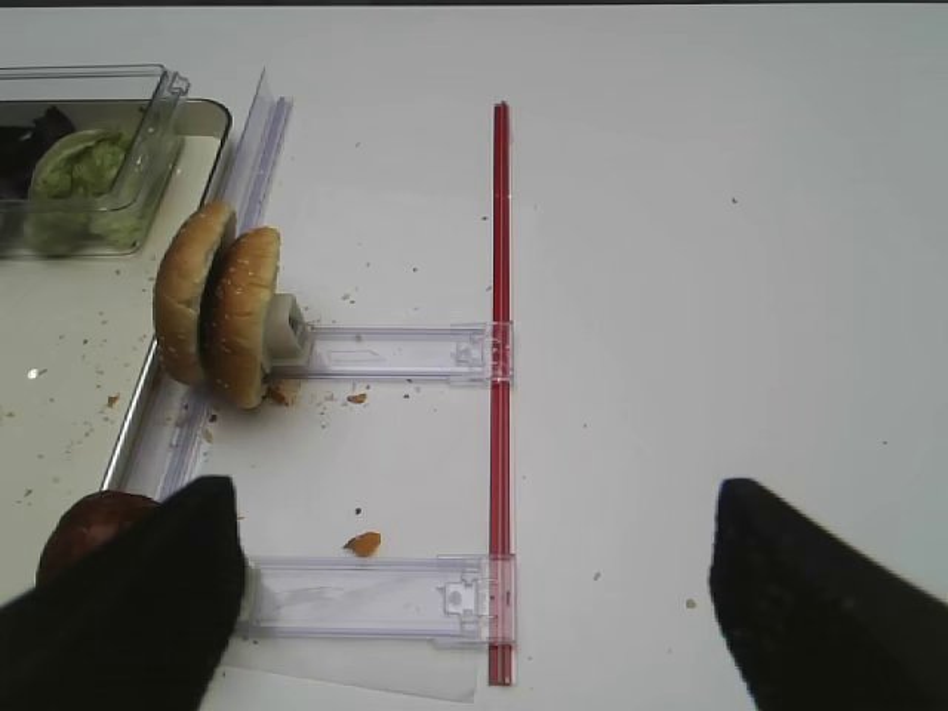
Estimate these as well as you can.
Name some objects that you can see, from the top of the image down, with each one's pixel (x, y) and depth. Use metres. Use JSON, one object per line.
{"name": "clear plastic container", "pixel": [88, 154], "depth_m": 0.473}
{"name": "green lettuce", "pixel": [85, 165], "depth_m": 0.472}
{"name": "clear plastic rail", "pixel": [246, 185], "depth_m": 0.493}
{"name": "beige tray", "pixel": [76, 336], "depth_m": 0.418}
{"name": "clear plastic rail", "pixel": [482, 353], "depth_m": 0.410}
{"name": "brown crumb", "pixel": [279, 391], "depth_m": 0.396}
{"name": "dark red apple", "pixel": [97, 517], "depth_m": 0.289}
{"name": "brown crumb", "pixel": [365, 544], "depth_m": 0.345}
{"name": "clear plastic rail", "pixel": [448, 600], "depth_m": 0.329}
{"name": "red plastic strip", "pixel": [499, 656], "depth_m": 0.315}

